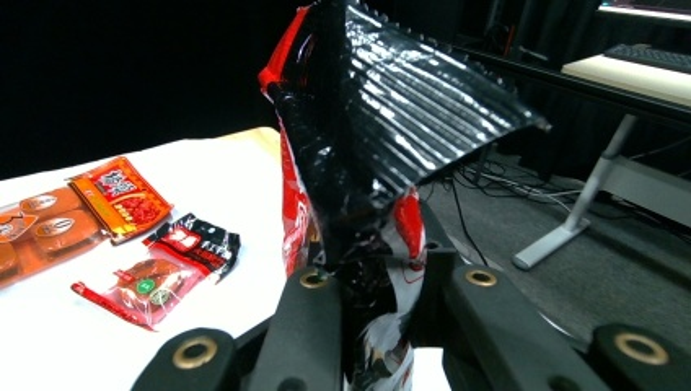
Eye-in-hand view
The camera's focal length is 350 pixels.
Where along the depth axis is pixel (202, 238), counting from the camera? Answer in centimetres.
43.9

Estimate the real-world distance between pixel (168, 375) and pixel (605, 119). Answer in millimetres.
2046

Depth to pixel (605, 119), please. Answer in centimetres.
163.2

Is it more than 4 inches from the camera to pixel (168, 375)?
No

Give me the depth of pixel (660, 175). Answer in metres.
1.236

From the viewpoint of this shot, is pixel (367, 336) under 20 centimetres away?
Yes

